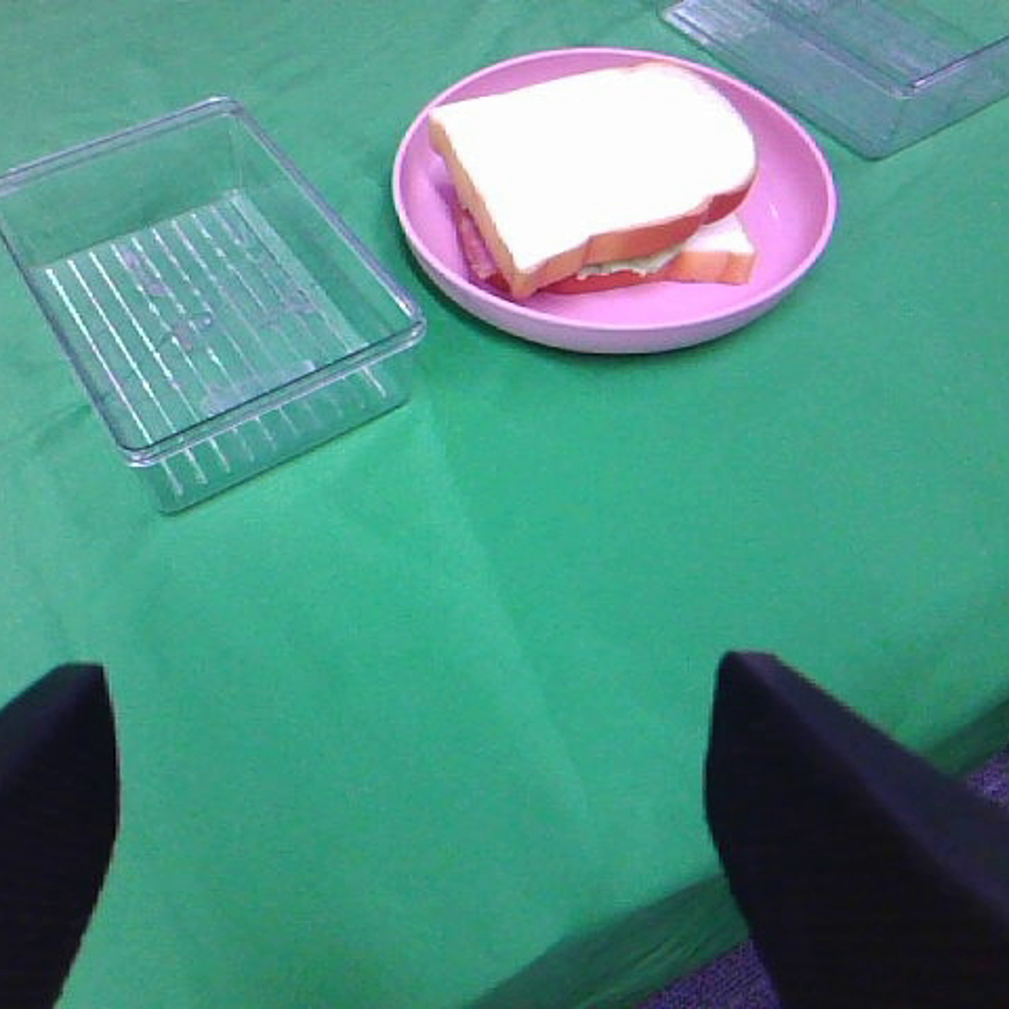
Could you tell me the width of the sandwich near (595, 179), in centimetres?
13.6 cm.
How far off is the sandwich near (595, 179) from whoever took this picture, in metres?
0.474 m.
